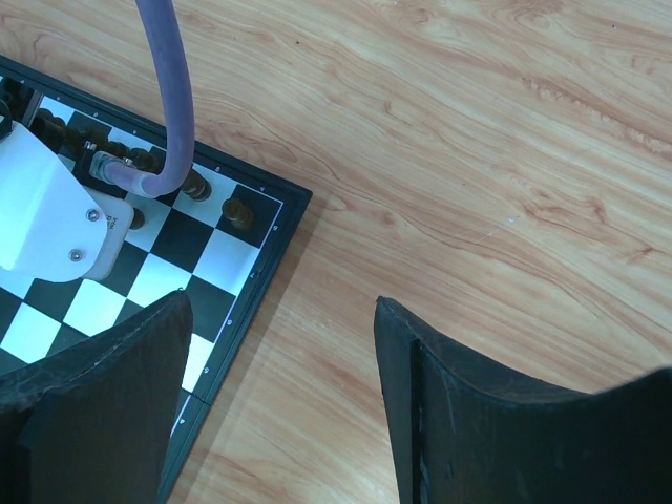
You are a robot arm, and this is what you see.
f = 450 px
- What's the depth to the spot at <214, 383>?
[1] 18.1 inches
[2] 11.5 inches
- 2
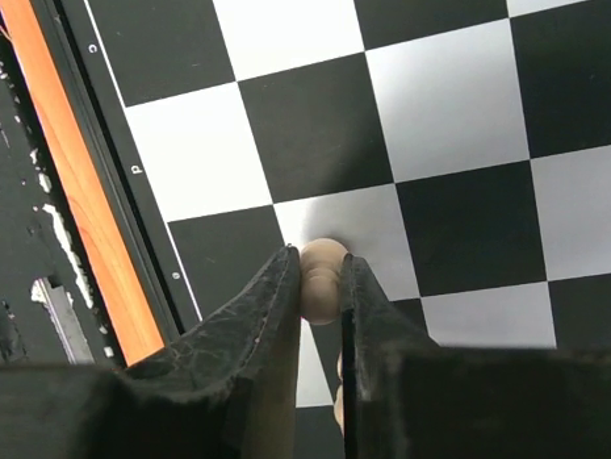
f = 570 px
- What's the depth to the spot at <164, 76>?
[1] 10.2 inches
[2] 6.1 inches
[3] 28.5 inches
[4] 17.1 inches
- 2
